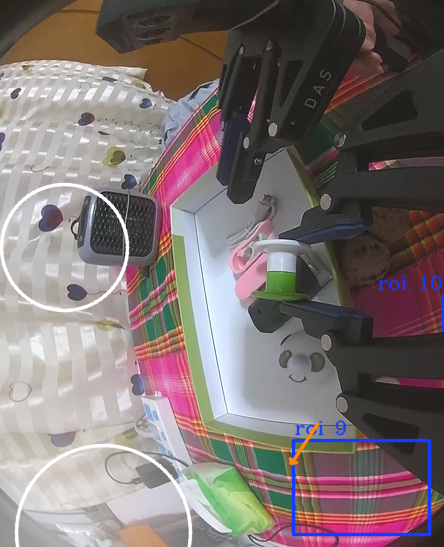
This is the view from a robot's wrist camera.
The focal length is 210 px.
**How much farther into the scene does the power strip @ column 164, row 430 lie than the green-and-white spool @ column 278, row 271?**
By about 15 cm.

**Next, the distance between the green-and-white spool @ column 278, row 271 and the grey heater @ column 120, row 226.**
~26 cm

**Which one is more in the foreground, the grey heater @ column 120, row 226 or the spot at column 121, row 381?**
the grey heater @ column 120, row 226

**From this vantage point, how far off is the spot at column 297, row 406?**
14 cm or so.

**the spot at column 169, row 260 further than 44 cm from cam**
No.

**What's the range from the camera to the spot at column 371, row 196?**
Looks like 5 cm.

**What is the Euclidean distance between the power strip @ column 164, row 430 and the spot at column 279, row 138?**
Close to 39 cm.

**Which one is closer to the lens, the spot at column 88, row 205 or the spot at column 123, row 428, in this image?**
The spot at column 88, row 205 is closer.

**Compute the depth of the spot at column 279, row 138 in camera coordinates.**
The camera is 8 cm from the spot at column 279, row 138.

